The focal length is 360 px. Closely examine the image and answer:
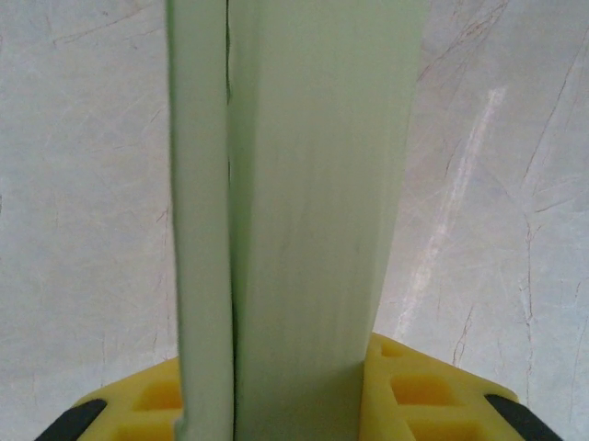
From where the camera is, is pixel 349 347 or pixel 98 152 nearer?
pixel 349 347

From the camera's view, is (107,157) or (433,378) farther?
(107,157)

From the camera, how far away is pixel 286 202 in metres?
0.06

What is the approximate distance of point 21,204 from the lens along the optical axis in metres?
0.17

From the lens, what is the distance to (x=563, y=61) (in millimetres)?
169

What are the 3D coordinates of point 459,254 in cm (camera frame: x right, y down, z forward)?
(8.5, 1.6, 17.9)

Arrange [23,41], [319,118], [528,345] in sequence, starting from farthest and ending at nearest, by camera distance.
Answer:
[528,345] → [23,41] → [319,118]

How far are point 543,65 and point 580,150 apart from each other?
0.04 meters

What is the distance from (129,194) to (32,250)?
5.6 centimetres

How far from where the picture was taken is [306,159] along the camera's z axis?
0.06 m

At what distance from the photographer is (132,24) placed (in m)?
0.16

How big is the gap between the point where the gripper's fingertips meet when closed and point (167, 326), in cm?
10.9

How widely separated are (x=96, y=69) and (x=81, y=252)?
0.09m

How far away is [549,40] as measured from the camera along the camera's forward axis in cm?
16.8

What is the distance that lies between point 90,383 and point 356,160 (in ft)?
0.62

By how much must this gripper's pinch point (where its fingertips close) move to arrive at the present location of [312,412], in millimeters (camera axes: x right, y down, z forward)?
(4, 2, -23)

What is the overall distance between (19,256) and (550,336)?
10.64 inches

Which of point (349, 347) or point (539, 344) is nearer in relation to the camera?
point (349, 347)

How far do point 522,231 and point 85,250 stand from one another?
0.22 metres

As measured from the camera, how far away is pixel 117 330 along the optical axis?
0.591 ft

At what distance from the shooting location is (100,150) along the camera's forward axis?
17.0 centimetres

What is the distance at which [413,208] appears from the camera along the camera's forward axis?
17.6cm

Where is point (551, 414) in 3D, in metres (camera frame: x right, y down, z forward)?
(0.139, 0.102, 0.189)

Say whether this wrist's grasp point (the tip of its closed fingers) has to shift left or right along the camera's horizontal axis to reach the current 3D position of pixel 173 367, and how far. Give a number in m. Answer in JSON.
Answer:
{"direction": "left", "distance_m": 0.024}

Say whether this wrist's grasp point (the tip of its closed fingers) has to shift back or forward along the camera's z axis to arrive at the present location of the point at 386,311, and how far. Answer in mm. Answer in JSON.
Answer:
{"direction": "forward", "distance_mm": 89}

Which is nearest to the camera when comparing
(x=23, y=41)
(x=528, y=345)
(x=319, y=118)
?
(x=319, y=118)

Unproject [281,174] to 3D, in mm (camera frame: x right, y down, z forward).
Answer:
(-1, -8, 60)
